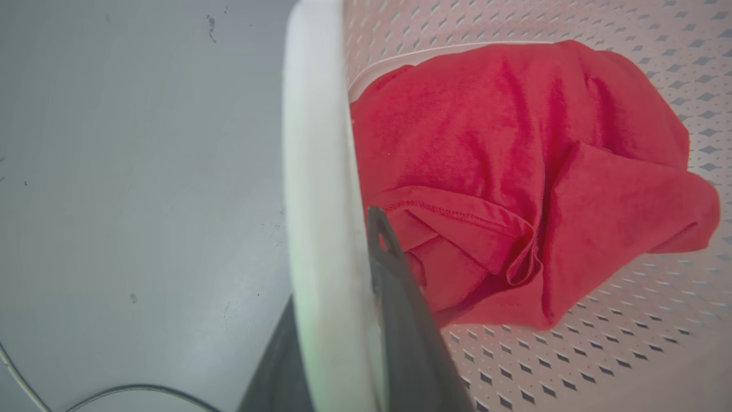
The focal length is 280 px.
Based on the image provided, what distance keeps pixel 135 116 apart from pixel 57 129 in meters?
0.118

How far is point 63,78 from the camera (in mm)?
385

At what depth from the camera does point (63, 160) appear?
383mm

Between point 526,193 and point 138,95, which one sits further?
point 138,95

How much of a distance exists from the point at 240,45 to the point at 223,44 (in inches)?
0.97

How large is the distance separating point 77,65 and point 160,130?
163mm

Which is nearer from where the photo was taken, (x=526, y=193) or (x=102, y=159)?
(x=526, y=193)

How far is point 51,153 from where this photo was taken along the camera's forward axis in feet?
1.251

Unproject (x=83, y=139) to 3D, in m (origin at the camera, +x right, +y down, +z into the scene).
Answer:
(-0.406, -0.083, 0.388)

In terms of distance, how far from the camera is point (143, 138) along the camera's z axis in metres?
0.393

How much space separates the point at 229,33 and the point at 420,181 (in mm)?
390

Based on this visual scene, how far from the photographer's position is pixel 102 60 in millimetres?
392

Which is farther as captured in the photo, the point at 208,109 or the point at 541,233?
the point at 208,109

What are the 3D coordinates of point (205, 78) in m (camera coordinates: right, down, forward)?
(-0.235, -0.176, 0.407)

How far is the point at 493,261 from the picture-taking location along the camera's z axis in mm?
209

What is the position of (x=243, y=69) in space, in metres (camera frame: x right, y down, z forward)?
(-0.180, -0.189, 0.411)

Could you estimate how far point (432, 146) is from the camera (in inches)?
8.56

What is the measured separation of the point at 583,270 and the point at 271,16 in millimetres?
500

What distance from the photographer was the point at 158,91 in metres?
0.400

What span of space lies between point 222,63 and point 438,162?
371 mm

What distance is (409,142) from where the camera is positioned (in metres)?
0.215
